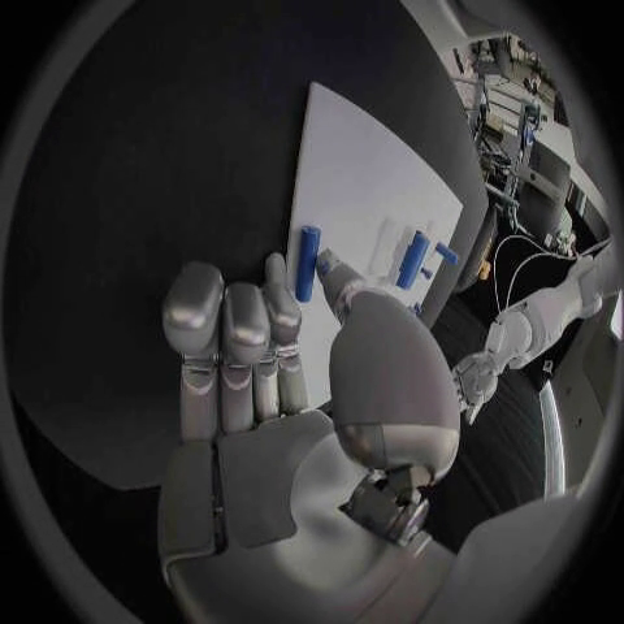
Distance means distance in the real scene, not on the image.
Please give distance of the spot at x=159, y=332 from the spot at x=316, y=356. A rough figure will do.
7 inches or so.
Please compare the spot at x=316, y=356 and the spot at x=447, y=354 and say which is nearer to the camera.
The spot at x=316, y=356 is in front.
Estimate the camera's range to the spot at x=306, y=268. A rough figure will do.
I'd estimate 5 inches.
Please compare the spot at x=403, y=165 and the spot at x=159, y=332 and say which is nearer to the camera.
The nearer one is the spot at x=159, y=332.
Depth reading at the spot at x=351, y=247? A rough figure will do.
6 inches.
